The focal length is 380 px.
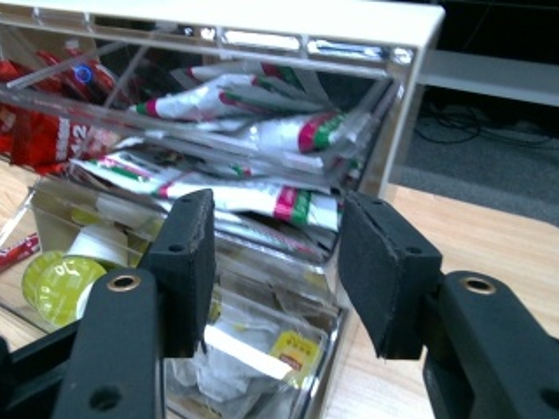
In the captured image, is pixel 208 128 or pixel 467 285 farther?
pixel 208 128

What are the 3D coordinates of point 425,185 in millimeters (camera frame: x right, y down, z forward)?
(573, -93, 1553)

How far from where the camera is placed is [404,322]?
80 millimetres

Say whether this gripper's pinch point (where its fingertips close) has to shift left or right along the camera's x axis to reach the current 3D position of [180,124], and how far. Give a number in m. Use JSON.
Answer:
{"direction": "left", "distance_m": 0.045}

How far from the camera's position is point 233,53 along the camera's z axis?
183mm

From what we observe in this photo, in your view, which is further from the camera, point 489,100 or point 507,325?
point 489,100

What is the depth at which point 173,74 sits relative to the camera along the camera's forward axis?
0.681ft

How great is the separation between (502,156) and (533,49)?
427 millimetres

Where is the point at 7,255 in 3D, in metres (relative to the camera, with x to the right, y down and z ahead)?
(-0.212, 0.036, 0.276)

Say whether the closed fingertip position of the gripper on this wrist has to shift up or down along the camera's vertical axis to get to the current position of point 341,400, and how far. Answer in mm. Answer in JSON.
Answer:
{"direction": "down", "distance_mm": 137}

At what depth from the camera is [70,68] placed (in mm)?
185

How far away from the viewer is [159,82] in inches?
8.28

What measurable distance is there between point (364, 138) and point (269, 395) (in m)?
0.17

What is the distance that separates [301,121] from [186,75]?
0.08m

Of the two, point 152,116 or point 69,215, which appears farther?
point 69,215

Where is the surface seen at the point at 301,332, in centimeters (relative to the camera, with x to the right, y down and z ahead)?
(1.4, 8.0, 24.7)

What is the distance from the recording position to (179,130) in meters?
0.17

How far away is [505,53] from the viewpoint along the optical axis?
1657 mm

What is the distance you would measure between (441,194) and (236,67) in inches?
57.77

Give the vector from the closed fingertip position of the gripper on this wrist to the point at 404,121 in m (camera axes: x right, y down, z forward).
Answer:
(0.051, -0.044, 0.044)

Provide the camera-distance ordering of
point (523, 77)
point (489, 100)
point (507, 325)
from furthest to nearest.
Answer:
point (489, 100) > point (523, 77) > point (507, 325)

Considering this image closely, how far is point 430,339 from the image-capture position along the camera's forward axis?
0.08 m

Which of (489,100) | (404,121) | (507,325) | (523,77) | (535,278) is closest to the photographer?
(507,325)

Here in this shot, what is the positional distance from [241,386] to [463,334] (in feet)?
0.64

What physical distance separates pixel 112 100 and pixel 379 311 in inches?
6.65

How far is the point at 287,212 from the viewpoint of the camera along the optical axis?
0.15 meters

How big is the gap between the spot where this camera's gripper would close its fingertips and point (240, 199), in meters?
0.04
